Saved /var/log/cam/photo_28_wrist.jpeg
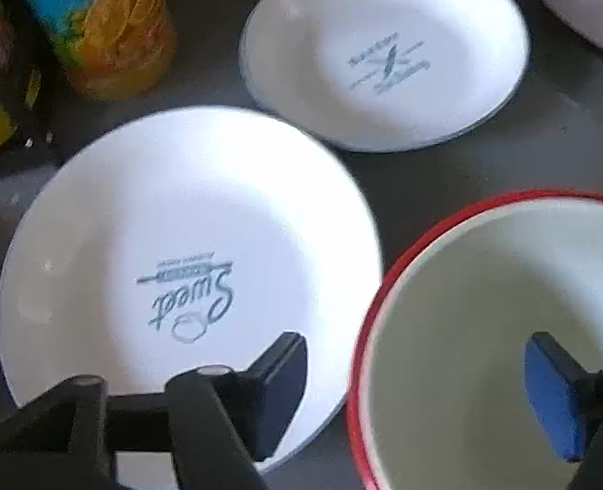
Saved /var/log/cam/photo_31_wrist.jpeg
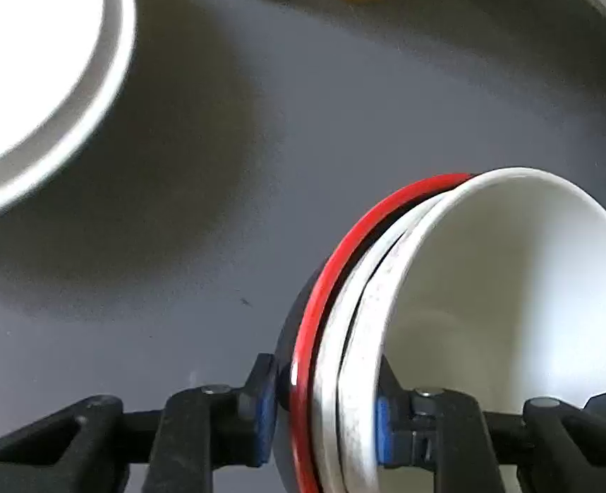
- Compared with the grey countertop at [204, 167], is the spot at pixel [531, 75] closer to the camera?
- No.
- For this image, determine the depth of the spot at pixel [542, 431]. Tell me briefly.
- I'd estimate 8.4 centimeters.
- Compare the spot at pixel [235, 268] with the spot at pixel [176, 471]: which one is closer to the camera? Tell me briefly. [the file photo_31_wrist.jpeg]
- The spot at pixel [176, 471], by the look of it.
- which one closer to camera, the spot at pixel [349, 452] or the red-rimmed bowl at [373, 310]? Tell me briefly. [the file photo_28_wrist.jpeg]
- I'd say the red-rimmed bowl at [373, 310].
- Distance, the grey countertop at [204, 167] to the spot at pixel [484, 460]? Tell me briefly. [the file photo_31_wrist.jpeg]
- It's about 22.1 centimeters.
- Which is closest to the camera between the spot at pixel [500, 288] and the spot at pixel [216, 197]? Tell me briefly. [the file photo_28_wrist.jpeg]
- That would be the spot at pixel [500, 288].
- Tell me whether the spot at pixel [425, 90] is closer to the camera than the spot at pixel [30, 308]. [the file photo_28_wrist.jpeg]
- No.
